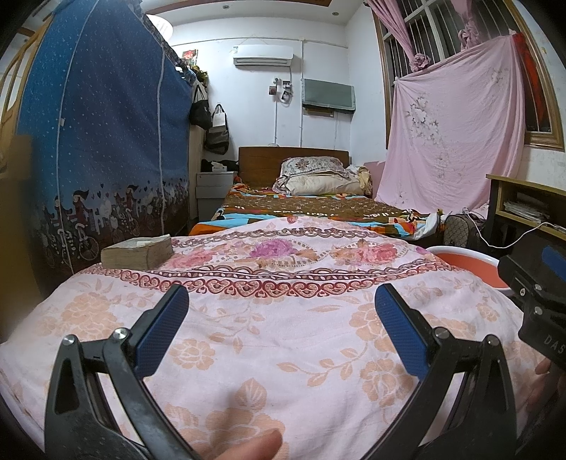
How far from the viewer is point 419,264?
24.7 centimetres

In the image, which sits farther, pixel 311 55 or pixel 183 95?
pixel 311 55

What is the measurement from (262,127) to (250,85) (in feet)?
2.029

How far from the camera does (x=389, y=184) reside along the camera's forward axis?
1.758 m

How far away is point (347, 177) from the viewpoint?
223.8 centimetres

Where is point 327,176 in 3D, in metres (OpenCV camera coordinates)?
(0.496, -0.517, 2.207)

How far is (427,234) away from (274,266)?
2.837 ft

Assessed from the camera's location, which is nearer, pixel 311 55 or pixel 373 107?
pixel 373 107

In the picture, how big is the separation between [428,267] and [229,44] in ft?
11.034

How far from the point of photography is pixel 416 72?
47.72 inches

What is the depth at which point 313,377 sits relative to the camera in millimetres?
113

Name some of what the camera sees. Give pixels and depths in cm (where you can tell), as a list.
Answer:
- blue dotted wardrobe cover (106, 134): 62.2 cm
- pink floral cloth (269, 340): 15.4 cm
- brown patterned bedspread (308, 207)

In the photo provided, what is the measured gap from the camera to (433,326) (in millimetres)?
132

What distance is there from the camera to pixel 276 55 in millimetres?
2188

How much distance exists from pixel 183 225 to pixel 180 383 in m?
1.789

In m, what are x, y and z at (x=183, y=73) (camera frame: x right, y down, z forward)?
(-0.840, -1.322, 1.414)

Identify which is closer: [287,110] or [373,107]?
[373,107]

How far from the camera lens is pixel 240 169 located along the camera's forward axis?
2582 mm
